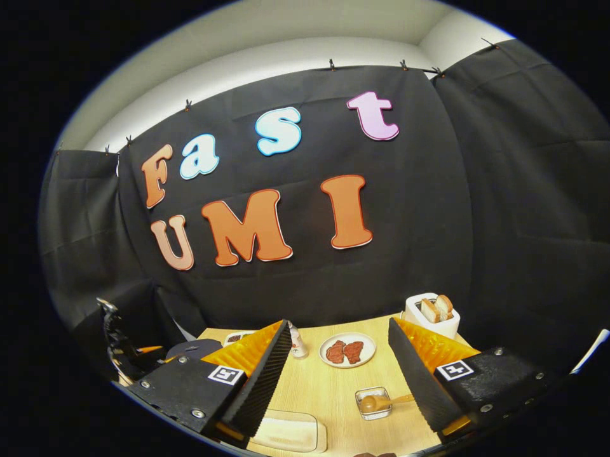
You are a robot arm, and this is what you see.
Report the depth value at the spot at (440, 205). Looks like 68 centimetres.
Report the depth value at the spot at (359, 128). Looks like 68 centimetres.
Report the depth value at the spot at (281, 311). Looks like 86 centimetres.
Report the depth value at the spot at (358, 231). Looks like 75 centimetres.
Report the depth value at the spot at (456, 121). Looks like 59 centimetres.
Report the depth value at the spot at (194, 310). Looks like 109 centimetres.
